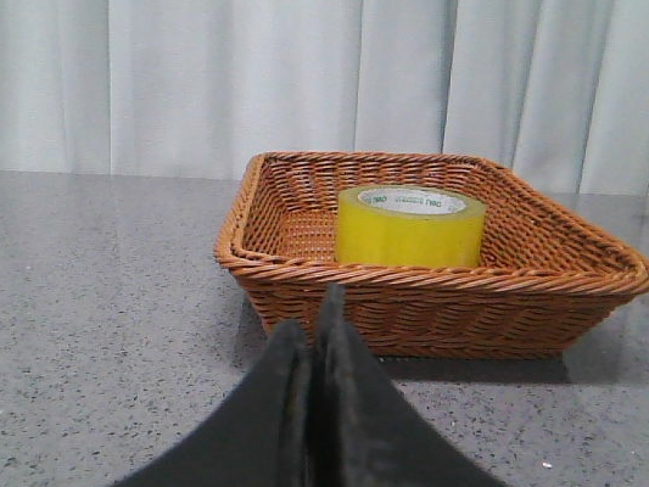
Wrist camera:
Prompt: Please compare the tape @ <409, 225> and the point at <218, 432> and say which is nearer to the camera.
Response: The point at <218, 432>, by the look of it.

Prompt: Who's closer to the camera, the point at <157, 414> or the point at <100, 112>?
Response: The point at <157, 414> sits closer.

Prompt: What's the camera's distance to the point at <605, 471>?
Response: About 0.267 m.

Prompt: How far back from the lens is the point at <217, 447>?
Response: 0.070 m, roughly.

